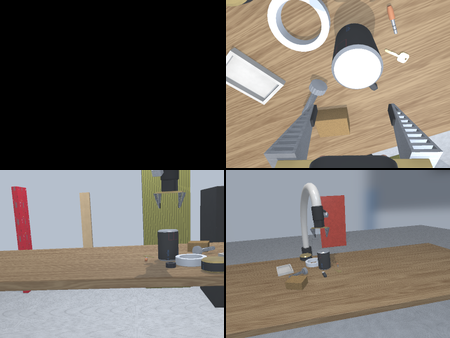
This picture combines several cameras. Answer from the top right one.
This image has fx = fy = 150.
the box at (332, 122) forward separation from the jaw tips along the tool axis: 14.8 cm.
the bolt at (316, 90) sideways distance from gripper: 7.4 cm left.
L/R offset from the jaws to the plug at (392, 17): 7.2 cm right.
the roll of tape at (281, 29) offset left or right of the jaws: 12.6 cm left.
end effector lateral offset to the box at (332, 122): 4.7 cm left.
measured fingertip distance to the tray at (251, 77): 30.1 cm.
the key at (399, 56) fingertip range: 21.8 cm.
